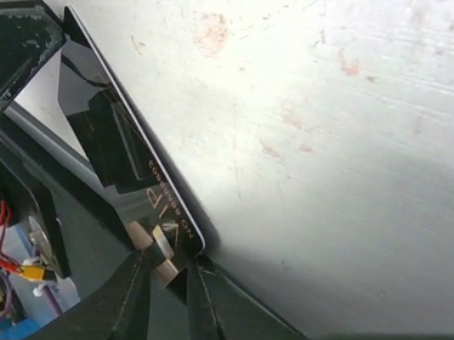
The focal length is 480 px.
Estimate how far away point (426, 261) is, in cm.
7.6
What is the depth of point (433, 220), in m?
0.072
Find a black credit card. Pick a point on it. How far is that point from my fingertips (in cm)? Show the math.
Where the fingertips would meet: pixel (168, 261), depth ≈ 14.9 cm
Black credit card: pixel (141, 191), depth ≈ 15.5 cm
Forward = object depth - fingertip depth = 15.5 - 14.9 = 0.6 cm
Right of the fingertips ≈ -0.9 cm
Down from the fingertips ≈ -2.2 cm
Distance = sqrt(forward^2 + right^2 + down^2) = sqrt(0.6^2 + (-0.9)^2 + (-2.2)^2) = 2.5 cm
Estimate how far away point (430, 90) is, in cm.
6.3
